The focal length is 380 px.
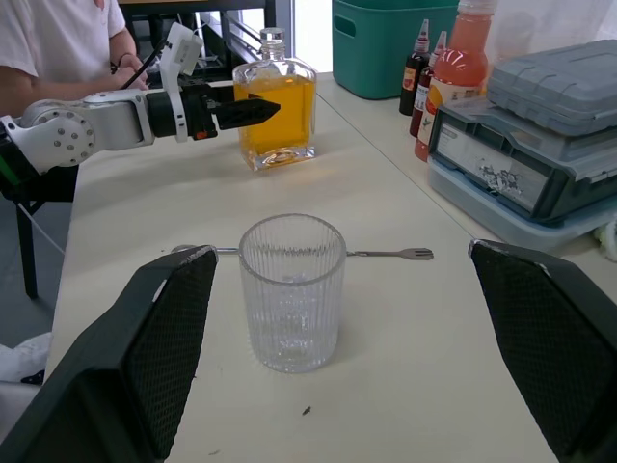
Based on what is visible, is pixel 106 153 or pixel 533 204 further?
pixel 106 153

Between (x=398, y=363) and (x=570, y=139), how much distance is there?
0.274m

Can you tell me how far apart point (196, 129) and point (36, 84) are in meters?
0.716

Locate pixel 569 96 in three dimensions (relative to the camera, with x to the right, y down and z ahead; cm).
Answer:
(23.9, -12.1, 34.6)

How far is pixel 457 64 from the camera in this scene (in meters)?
0.445

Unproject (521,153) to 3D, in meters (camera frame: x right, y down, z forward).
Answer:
(0.199, -0.070, 0.355)

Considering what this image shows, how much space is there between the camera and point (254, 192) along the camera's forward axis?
0.445 metres

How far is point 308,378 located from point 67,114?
32.2 centimetres

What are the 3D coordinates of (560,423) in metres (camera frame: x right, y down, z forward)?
(0.046, 0.036, 0.069)

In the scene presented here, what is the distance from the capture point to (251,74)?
43.0 centimetres

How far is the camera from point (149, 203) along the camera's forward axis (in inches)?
16.60

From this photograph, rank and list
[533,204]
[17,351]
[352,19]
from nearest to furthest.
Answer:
1. [533,204]
2. [352,19]
3. [17,351]

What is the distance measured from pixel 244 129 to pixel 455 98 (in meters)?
0.257

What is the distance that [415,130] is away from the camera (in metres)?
0.562

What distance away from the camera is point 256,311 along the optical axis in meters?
0.238

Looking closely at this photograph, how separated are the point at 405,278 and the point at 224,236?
0.181 meters

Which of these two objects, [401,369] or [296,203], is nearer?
[401,369]

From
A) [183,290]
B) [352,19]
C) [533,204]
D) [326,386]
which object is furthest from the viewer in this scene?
[352,19]

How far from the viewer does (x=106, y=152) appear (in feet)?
1.646

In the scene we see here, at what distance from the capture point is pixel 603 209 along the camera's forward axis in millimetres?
369

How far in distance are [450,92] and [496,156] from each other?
0.390 ft

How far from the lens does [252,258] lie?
0.250m
